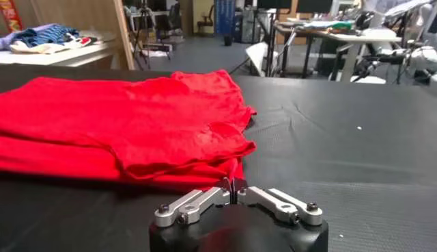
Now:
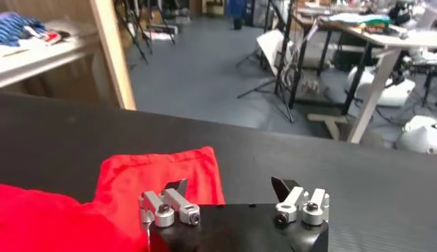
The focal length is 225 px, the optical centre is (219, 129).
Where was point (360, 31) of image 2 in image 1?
[327, 33]
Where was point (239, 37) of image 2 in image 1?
[229, 52]
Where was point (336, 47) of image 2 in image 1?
[318, 56]
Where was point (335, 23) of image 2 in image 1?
[309, 29]
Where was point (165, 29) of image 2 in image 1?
[160, 47]
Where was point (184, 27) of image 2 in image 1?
[178, 44]
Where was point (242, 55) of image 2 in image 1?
[233, 66]
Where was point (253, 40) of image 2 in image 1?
[242, 52]
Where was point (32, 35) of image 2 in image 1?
[71, 39]
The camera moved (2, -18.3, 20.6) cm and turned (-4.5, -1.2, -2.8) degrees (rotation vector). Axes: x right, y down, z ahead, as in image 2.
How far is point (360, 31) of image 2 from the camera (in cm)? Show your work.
Same point in image 1: (327, 33)
Lens distortion: small
With the camera's turn undone = (327, 33) rotated by (4.5, 1.2, 2.8) degrees = (342, 16)
Disparity in x = 342 - 360 = -18 px
Pixels from centre = 342 - 219 = 123 px
Depth = (focal length · move right - pixels from centre · move ahead) / disparity = (225 · 2 - 123 · 20.6) / (-18) = (450 - 2533.8) / (-18) = -2083.8 / (-18) = 115.8 cm
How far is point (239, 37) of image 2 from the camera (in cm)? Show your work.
Same point in image 1: (229, 52)
Lens distortion: small
With the camera's turn undone = (229, 52) rotated by (4.5, 1.2, 2.8) degrees = (238, 32)
Disparity in y = 32 - 37 = -5 px, too small to triangulate
Depth by eye ≈ 453.2 cm
